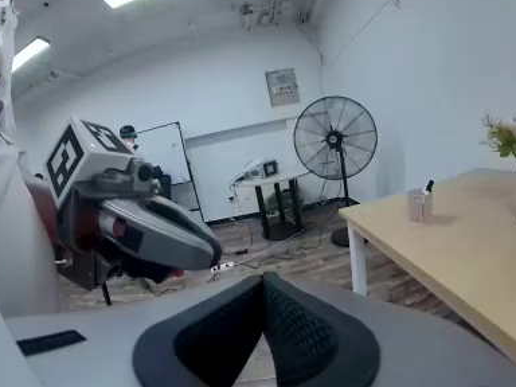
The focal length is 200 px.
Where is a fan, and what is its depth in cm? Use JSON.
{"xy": [336, 131], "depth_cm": 185.5}
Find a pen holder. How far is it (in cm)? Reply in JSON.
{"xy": [419, 206], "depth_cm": 54.9}
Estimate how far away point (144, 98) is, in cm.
279.4
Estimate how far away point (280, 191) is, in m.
2.68
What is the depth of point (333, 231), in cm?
214.6
